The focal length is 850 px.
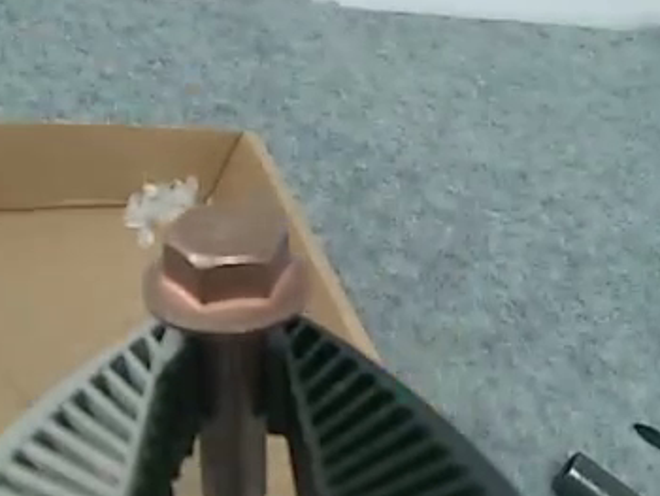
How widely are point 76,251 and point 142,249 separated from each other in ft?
0.08

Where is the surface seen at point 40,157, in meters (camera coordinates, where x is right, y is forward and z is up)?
(-0.104, 0.303, 0.033)

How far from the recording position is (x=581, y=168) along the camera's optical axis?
497mm

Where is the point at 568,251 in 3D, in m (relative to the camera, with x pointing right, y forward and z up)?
(0.120, 0.434, -0.002)

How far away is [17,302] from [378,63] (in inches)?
10.98

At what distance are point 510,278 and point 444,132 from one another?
105mm

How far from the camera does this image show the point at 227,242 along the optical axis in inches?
4.19

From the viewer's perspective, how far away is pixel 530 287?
0.40 m

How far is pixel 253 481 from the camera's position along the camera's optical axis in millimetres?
132

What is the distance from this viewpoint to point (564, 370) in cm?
37.2

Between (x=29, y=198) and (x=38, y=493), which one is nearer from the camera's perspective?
(x=38, y=493)

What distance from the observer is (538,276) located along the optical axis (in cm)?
41.2

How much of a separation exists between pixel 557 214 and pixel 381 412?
0.38 meters

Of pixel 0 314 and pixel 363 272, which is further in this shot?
pixel 363 272

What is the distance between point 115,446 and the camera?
0.09 meters

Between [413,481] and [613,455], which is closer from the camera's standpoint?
[413,481]

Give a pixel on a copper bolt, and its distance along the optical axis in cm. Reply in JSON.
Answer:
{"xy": [227, 419], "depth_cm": 11.9}

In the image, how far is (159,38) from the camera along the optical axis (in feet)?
1.42
